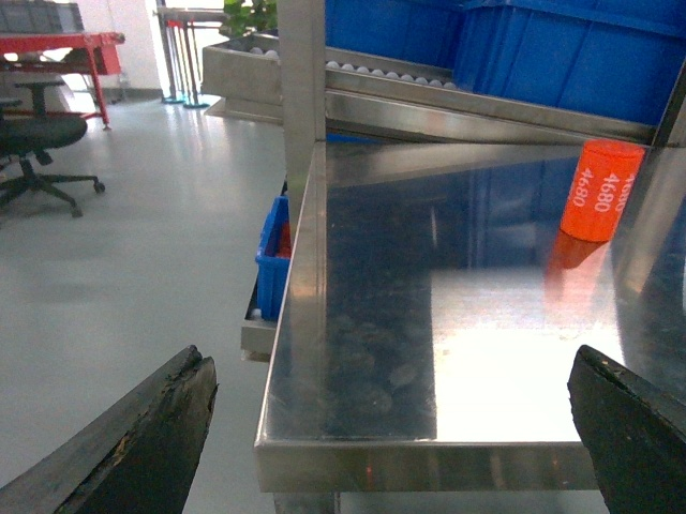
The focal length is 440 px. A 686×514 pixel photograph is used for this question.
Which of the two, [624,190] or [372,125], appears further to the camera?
[372,125]

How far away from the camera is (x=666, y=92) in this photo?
0.746 meters

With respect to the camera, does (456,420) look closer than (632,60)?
Yes

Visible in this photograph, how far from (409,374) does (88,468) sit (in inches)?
7.93

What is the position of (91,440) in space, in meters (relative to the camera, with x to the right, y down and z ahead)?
(-0.042, 0.028, 0.070)

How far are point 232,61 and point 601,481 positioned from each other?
0.718 metres

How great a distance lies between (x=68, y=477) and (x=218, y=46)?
76.9cm

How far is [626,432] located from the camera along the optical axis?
0.080 m

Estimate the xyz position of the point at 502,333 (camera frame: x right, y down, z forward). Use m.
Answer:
(0.100, 0.044, 0.283)

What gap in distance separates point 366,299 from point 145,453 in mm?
246

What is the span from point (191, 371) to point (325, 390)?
0.515ft

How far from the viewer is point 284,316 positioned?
11.63 inches

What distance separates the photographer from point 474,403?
0.231m

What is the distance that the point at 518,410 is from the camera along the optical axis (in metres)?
0.228

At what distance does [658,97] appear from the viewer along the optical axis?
752mm

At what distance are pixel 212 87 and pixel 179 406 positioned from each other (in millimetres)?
702

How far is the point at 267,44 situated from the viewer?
3.501ft

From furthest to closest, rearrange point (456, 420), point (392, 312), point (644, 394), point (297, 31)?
point (297, 31)
point (392, 312)
point (456, 420)
point (644, 394)

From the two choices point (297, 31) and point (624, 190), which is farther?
point (297, 31)

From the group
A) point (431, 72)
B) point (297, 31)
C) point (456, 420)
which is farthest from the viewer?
point (431, 72)

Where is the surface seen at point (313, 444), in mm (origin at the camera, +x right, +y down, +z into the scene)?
(-18, 88, 210)

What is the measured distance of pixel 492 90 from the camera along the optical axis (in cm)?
76.4

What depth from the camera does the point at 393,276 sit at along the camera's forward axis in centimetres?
34.1
